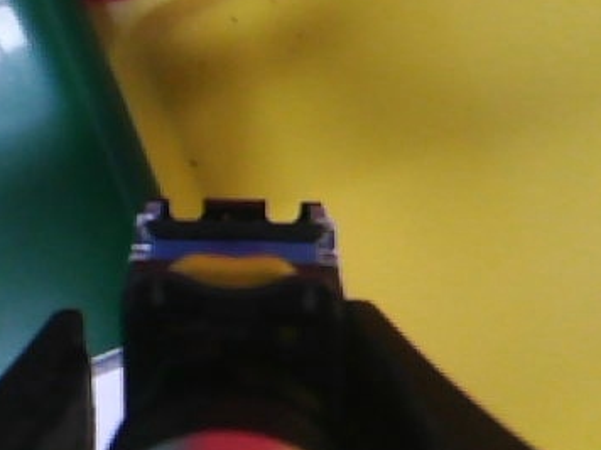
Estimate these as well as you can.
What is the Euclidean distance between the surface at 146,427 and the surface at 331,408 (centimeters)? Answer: 2.3
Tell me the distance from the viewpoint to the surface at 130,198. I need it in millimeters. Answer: 197
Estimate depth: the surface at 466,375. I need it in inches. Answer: 12.3
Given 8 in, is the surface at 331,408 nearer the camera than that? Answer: yes
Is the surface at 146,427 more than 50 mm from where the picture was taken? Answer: yes
